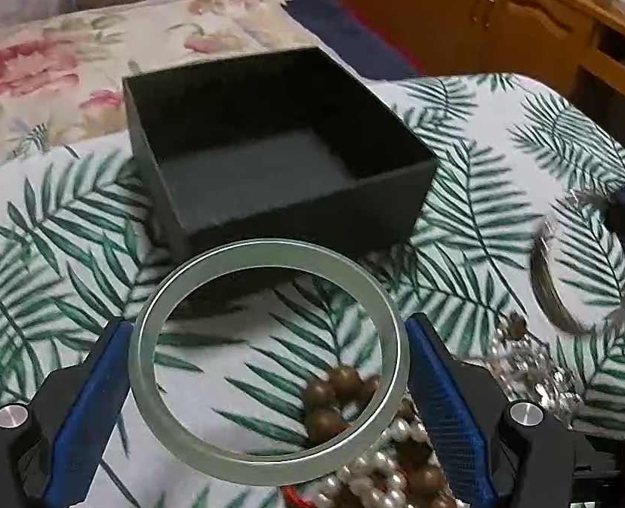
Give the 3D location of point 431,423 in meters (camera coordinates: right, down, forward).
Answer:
(0.027, 0.038, 0.098)

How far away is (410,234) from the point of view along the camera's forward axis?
25.2 cm

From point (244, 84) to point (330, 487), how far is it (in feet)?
0.75

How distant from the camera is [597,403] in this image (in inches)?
7.87

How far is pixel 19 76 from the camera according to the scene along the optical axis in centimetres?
83.2

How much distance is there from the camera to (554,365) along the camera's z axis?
21.4 cm

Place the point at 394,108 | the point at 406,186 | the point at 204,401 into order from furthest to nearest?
the point at 394,108 → the point at 406,186 → the point at 204,401

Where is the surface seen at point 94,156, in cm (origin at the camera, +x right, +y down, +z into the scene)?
(-13.8, -6.0, 26.7)

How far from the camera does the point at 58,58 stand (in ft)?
2.96

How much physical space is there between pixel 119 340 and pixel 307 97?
0.23m

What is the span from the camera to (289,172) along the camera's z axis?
0.28 metres

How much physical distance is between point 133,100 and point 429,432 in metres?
0.20

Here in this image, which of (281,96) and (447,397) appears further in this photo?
(281,96)

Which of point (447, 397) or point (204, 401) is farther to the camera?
point (204, 401)

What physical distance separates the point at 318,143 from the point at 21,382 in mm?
225

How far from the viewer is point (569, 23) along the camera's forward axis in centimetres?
106.6

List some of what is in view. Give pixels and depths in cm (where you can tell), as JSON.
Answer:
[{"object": "pale green bangle", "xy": [268, 361]}, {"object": "open black box", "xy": [278, 150], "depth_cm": 29.1}]

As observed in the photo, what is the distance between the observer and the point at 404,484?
0.517ft
